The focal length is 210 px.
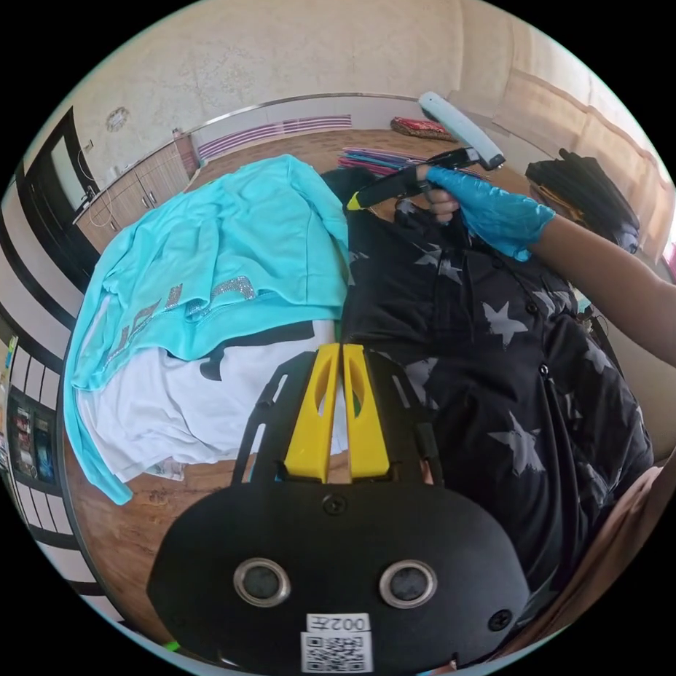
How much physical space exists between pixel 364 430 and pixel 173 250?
0.458 m

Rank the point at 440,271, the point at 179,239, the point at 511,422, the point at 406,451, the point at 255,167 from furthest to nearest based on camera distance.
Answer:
the point at 255,167
the point at 179,239
the point at 440,271
the point at 511,422
the point at 406,451

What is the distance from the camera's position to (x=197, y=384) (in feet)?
0.638

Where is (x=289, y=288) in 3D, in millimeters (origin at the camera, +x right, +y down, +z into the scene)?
(-53, -54, 217)

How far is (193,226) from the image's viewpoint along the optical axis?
358mm

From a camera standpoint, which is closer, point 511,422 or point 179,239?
point 511,422

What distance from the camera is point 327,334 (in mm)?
203

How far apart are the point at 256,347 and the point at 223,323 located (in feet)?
0.180

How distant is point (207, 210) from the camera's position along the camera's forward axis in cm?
37.1

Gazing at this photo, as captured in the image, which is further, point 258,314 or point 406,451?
point 258,314

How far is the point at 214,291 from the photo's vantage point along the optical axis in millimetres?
228

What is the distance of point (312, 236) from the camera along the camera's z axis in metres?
0.279

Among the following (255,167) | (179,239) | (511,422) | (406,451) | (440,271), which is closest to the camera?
(406,451)

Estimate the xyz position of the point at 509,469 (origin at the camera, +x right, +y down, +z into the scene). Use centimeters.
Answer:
(18.0, 13.8, 14.2)

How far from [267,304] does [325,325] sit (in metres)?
0.067

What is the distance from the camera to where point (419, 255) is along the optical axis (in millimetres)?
286

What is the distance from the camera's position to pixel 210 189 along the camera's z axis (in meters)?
0.373

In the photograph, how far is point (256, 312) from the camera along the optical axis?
0.679 feet

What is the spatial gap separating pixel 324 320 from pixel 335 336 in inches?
0.78

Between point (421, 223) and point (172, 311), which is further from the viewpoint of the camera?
point (421, 223)

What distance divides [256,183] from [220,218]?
104 mm

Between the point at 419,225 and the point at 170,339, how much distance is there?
0.468 meters

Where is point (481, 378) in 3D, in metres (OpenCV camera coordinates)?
(0.170, 0.047, 0.206)
